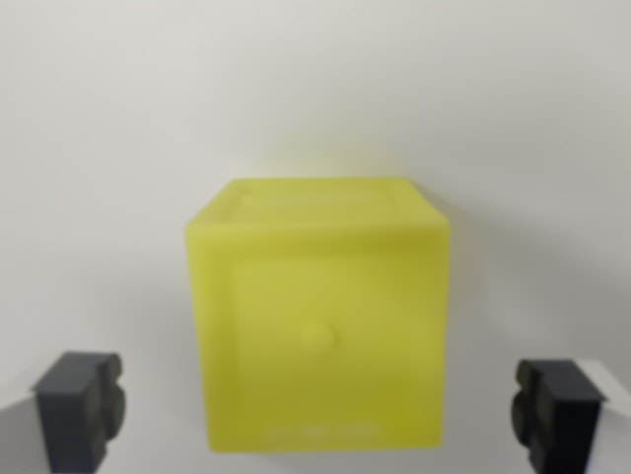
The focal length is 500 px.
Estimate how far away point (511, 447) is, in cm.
17.4
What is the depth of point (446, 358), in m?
0.165
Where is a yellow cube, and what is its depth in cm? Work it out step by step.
Location: (318, 276)
Opposite edges: (195, 316), (445, 313)
Size in pixels = sqrt((445 - 195)**2 + (316 - 313)**2) = 250 px
True size ~ 5.2 cm
Depth = focal length * true size / size in pixels = 500 * 5.2 / 250 = 10.4 cm
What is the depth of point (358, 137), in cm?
14.5
